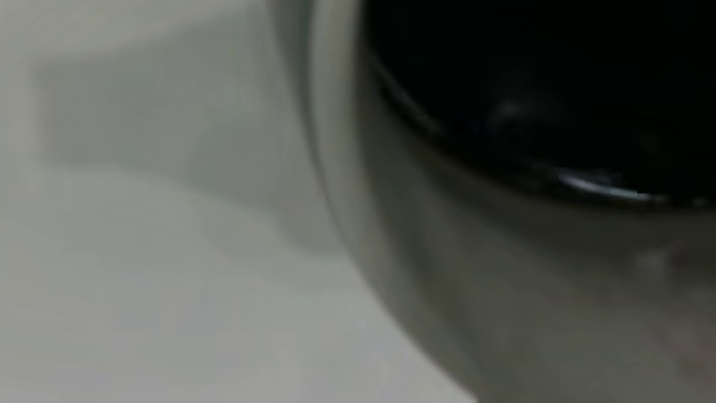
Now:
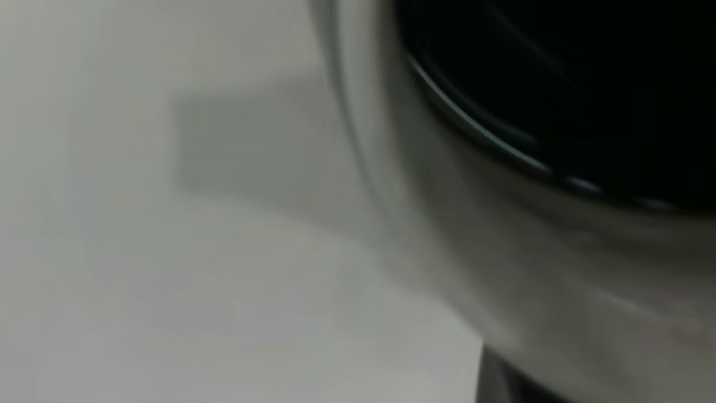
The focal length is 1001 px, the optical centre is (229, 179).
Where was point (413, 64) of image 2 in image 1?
moved
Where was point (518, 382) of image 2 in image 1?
on the gripper
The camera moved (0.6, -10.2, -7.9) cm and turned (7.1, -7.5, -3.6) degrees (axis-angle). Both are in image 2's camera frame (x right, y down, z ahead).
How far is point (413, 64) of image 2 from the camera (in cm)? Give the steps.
Match in image 1: it moved, so can't triangulate
Depth ~ 19.8 cm
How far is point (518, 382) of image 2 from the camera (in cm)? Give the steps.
Match in image 1: it moves with the camera, so can't triangulate
Depth ~ 11.3 cm
